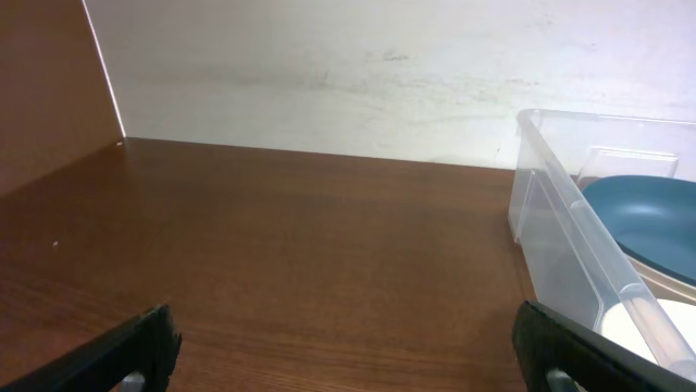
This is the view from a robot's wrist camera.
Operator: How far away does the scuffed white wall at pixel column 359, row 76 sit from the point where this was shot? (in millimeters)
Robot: approx. 574mm
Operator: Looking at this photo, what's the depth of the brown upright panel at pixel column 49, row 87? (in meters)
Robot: approx. 0.559m
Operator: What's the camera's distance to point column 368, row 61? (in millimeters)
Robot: approx. 561mm
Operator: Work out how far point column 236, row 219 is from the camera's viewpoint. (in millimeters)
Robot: approx. 454mm
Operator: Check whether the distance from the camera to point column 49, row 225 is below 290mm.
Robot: no
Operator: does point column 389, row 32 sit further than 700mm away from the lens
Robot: no
